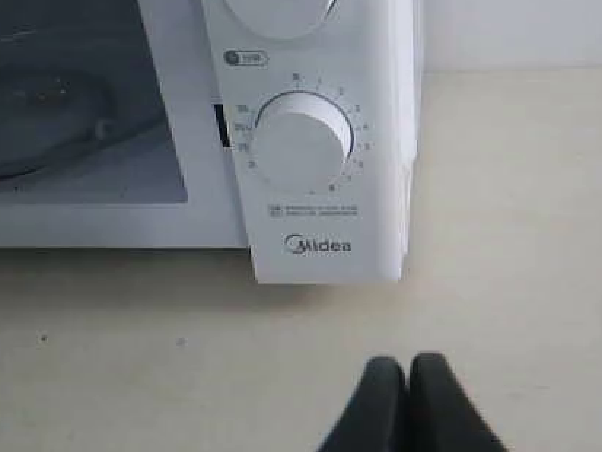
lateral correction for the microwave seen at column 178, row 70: left
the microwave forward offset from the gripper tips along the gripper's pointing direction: 0.251 metres
